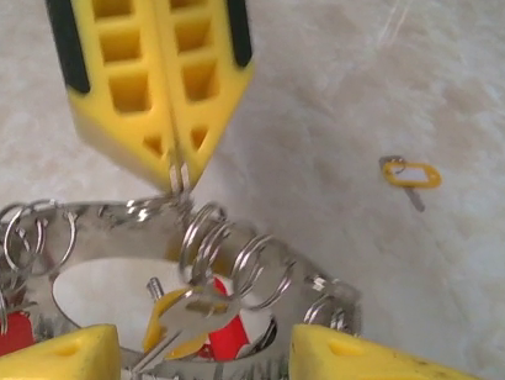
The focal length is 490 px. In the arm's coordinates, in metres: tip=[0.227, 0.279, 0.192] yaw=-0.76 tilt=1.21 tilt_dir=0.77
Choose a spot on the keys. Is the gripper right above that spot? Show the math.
Keys: at (197, 315)
Spot straight below the gripper: below the picture
Gap right in the picture ~ 0.003 m
Gap up in the picture ~ 0.025 m
Picture right, in the arm's axes = (cos(yaw), sin(yaw)) = (cos(-0.76), sin(-0.76)) = (0.725, -0.689)
Picture up, in the arm's axes = (-sin(yaw), cos(yaw)) = (0.689, 0.725)
Move = gap right * picture right + gap up * picture up = 0.003 * (0.725, -0.689) + 0.025 * (0.689, 0.725) = (0.019, 0.016) m
Goal = tip + move = (0.227, 0.279) + (0.019, 0.016) = (0.246, 0.295) m
Distance to move = sqrt(0.019**2 + 0.016**2) = 0.025 m
Lined up (within 0.02 m)? 0.025 >= 0.02, so no
